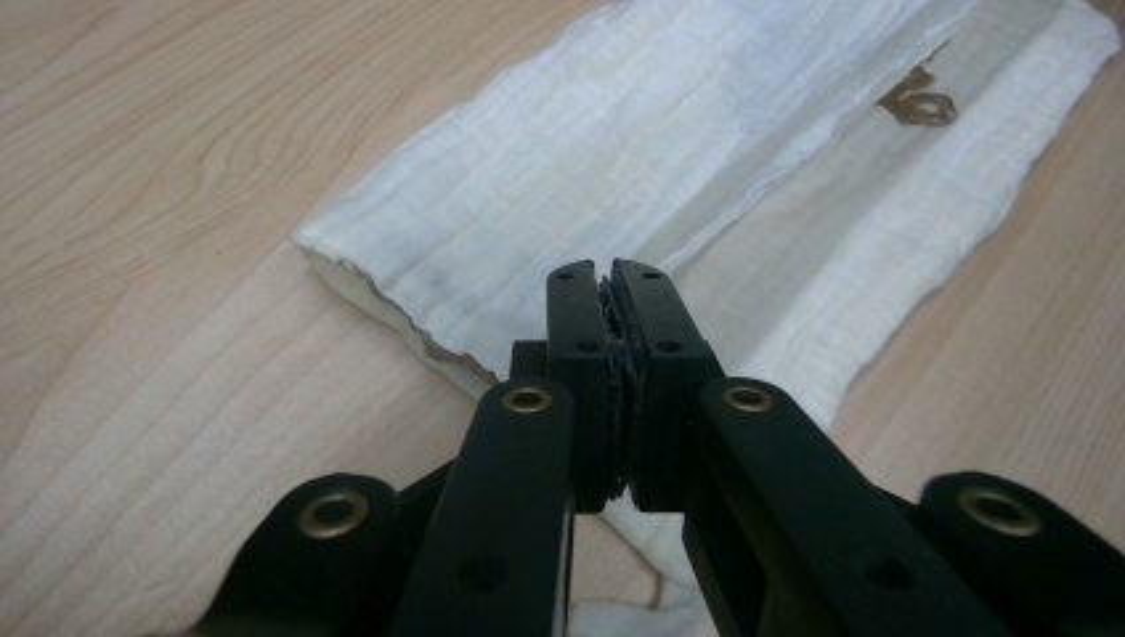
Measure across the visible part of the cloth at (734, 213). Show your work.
Physical size ≈ 22.8 cm
Edge pixels: (322, 213), (1004, 213)
Size in the image = 1004 - 322 = 682 px
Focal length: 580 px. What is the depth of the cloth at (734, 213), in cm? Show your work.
Distance from the camera = focal length · physical size / size in the image = 580 · 22.8 / 682 = 19.4 cm
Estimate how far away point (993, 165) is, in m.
0.208
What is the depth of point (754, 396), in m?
0.077
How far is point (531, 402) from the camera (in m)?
0.077
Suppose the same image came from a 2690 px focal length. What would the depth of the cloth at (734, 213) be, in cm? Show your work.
Distance from the camera = focal length · physical size / size in the image = 2690 · 22.8 / 682 = 89.9 cm
